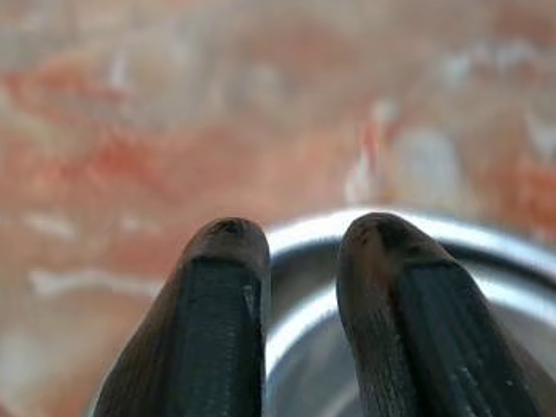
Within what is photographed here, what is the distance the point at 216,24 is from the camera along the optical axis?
1.182 feet

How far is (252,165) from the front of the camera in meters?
0.286

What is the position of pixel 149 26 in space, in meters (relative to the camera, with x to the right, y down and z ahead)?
(-0.072, -0.101, 0.356)

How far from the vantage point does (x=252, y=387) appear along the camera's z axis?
2.55 inches

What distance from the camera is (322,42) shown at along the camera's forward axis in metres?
0.355

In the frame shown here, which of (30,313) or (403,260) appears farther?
(30,313)

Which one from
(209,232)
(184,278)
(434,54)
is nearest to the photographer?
(184,278)

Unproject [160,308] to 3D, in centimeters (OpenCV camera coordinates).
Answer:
(-1.3, 1.1, 7.1)

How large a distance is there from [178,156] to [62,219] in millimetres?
58

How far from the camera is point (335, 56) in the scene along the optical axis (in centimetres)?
34.6

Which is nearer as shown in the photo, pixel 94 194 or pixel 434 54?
pixel 94 194

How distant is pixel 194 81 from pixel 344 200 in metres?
0.105

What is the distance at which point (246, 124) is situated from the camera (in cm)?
30.4

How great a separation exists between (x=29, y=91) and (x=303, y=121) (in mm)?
135

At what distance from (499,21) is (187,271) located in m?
0.355

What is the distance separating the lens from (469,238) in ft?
0.597

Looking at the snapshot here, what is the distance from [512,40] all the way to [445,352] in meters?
0.340

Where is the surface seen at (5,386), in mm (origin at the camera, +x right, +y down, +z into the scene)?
(-89, 58, 210)

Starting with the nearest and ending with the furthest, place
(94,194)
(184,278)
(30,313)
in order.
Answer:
(184,278)
(30,313)
(94,194)

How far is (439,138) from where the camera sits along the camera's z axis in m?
0.305

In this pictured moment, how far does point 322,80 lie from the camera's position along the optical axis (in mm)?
331

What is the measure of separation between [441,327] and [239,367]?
0.021 meters

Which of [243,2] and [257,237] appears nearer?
[257,237]
